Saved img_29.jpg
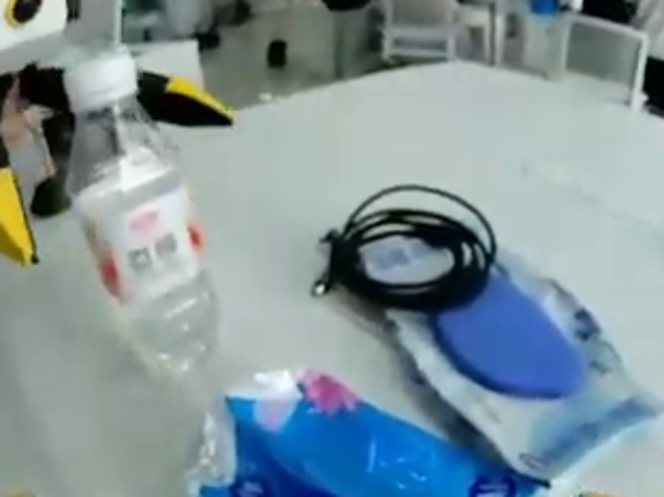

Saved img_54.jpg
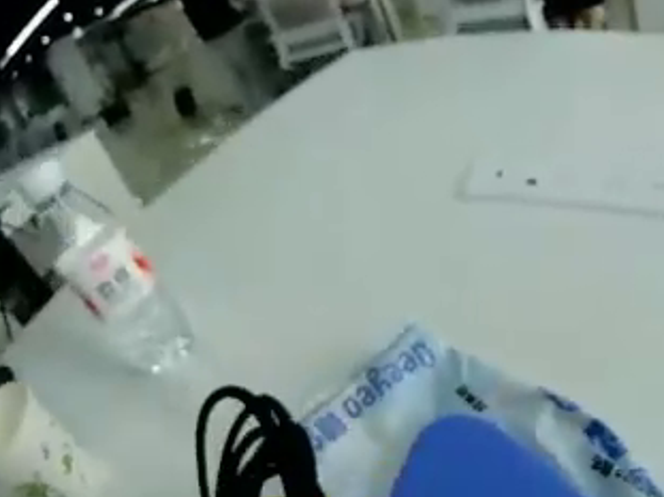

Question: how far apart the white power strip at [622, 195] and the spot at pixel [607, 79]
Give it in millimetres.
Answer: around 295mm

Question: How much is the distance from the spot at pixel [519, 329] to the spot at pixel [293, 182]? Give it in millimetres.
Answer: around 324mm

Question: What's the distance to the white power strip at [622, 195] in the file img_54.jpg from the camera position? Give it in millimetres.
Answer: around 307mm

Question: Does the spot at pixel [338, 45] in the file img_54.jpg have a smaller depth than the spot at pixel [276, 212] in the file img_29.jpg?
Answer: no

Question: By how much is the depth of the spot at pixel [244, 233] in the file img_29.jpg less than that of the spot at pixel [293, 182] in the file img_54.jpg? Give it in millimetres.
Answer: 129mm

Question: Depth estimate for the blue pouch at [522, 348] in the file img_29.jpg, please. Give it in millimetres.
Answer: around 236mm

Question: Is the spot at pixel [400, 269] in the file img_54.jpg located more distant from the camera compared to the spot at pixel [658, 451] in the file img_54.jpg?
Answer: yes

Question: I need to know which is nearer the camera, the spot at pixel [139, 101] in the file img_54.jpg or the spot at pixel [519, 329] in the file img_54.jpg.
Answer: the spot at pixel [519, 329] in the file img_54.jpg

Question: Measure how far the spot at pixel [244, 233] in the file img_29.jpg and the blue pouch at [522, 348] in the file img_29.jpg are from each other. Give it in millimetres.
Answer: around 238mm

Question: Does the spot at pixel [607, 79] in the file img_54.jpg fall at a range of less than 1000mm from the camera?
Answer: yes

